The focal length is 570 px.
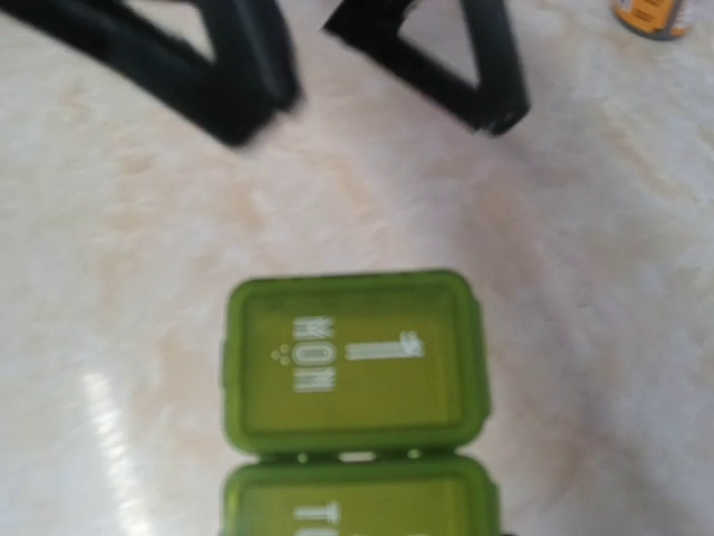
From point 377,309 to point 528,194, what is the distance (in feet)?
0.65

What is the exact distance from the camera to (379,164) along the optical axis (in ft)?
0.91

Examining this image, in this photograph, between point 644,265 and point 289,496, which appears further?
point 644,265

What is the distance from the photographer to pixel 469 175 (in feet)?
0.89

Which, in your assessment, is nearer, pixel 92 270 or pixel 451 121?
pixel 92 270

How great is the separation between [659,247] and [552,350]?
0.253 feet

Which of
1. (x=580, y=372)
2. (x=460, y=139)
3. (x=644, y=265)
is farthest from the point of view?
(x=460, y=139)

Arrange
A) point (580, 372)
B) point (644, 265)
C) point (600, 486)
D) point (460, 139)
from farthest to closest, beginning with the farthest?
point (460, 139), point (644, 265), point (580, 372), point (600, 486)

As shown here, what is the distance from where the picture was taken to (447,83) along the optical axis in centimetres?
16.4

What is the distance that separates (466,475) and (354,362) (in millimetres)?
23

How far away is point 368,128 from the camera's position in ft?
0.95

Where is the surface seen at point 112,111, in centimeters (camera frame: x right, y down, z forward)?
(-14.0, -9.2, 31.1)

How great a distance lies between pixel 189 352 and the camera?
237 mm

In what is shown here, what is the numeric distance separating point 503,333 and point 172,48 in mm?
184

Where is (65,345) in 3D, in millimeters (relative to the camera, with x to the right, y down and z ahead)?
(-131, 35, 242)

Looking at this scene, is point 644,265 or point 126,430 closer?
point 126,430

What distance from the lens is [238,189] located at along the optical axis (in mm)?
277

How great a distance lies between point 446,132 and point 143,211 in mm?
159

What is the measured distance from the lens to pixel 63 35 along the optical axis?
0.09 metres

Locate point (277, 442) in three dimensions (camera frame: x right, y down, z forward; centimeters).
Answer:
(-1.1, 2.5, 7.9)

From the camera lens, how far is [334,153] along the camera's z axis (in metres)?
0.28

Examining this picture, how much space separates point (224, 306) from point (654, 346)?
0.613ft

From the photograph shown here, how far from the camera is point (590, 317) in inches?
9.16
